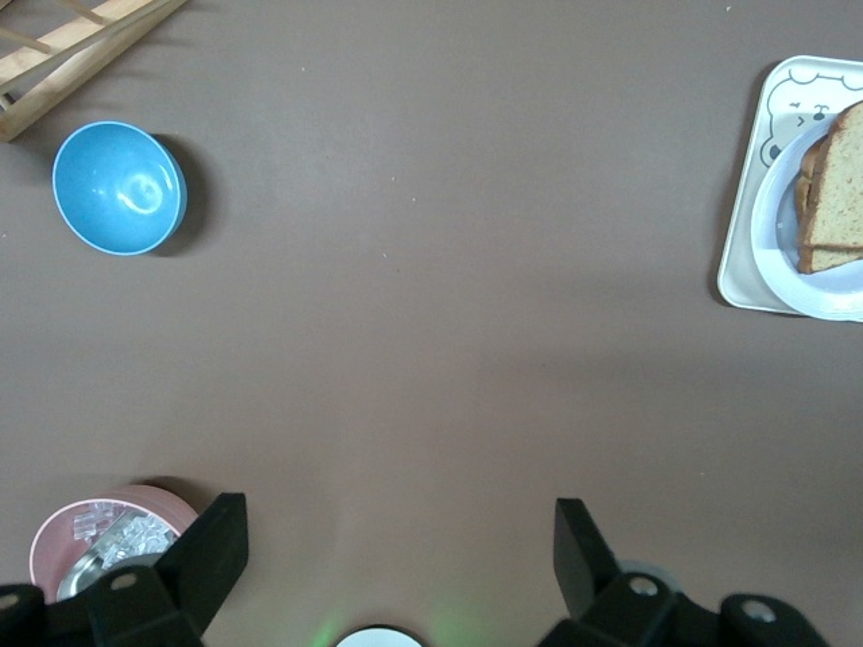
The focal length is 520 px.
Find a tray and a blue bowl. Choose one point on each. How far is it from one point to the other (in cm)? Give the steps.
Tray: pixel (807, 88), depth: about 55.1 cm
Blue bowl: pixel (117, 181), depth: about 57.5 cm
Difference across the image: about 75.3 cm
Depth difference = 57.5 - 55.1 = 2.4 cm
Distance = sqrt(difference across the image^2 + depth difference^2) = sqrt(75.3^2 + 2.4^2) = 75.3 cm
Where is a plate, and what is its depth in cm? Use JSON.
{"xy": [831, 293], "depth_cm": 59.6}
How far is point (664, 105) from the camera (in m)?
0.560
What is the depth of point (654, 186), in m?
0.578
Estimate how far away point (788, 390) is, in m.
0.623
